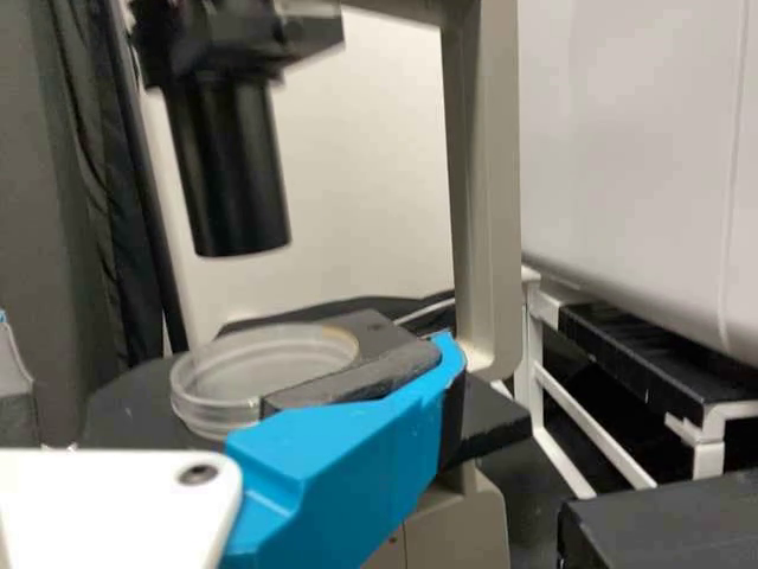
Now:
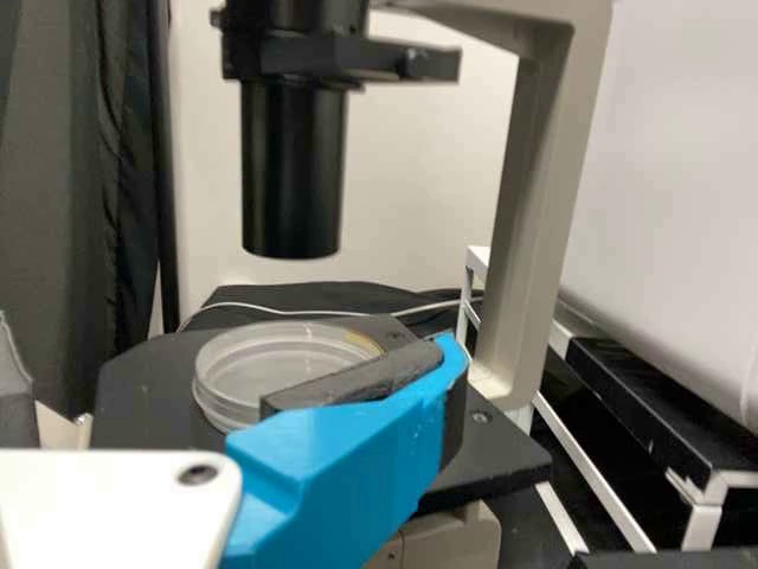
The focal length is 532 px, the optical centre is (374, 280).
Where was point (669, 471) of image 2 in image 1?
[668, 416]
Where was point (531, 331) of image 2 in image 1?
[503, 297]
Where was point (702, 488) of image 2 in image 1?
[700, 426]
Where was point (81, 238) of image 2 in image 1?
[82, 297]
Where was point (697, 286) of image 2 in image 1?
[659, 226]
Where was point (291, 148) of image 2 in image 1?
[222, 149]
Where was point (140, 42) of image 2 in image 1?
[112, 100]
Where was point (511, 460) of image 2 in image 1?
[490, 420]
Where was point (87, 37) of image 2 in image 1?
[60, 104]
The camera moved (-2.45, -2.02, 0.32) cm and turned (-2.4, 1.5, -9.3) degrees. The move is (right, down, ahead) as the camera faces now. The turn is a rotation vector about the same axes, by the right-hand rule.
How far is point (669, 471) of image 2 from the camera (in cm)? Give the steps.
In image 1: (668, 416)
Lens distortion: small
With the camera's turn undone = (668, 416) rotated by (2.4, -1.5, 9.3) degrees = (624, 434)
Parallax in x = 624 − 669 = -45 px
Pixels from centre = 624 − 374 = 250 px
Depth = (focal length × move right − pixels from centre × move ahead) / parallax = (532 × (-2.45) − 250 × 0.32) / (-45) = (-1303.4 − 80) / (-45) = -1383.4 / (-45) = 30.7 cm
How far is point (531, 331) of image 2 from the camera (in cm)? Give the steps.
In image 1: (503, 297)
Lens distortion: small
With the camera's turn undone = (503, 297) rotated by (2.4, -1.5, 9.3) degrees = (486, 294)
Parallax in x = 486 − 531 = -45 px
Pixels from centre = 486 − 374 = 112 px
Depth = (focal length × move right − pixels from centre × move ahead) / parallax = (532 × (-2.45) − 112 × 0.32) / (-45) = (-1303.4 − 35.84) / (-45) = -1339.24 / (-45) = 29.8 cm
